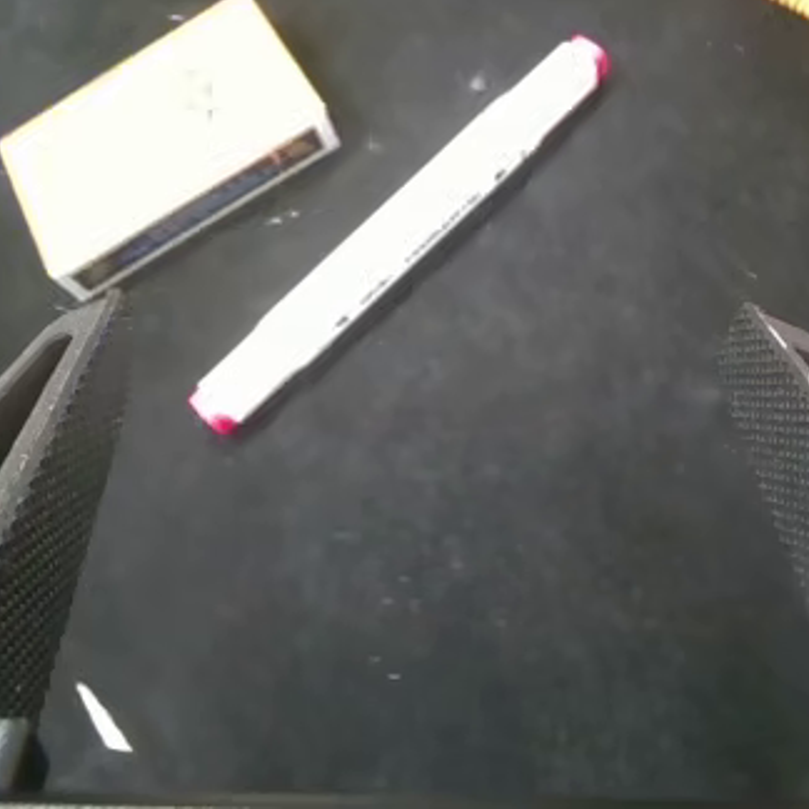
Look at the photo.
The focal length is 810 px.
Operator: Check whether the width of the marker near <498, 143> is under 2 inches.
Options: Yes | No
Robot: Yes
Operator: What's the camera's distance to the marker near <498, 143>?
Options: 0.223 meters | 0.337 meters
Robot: 0.223 meters
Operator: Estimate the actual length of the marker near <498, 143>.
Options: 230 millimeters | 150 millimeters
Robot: 150 millimeters
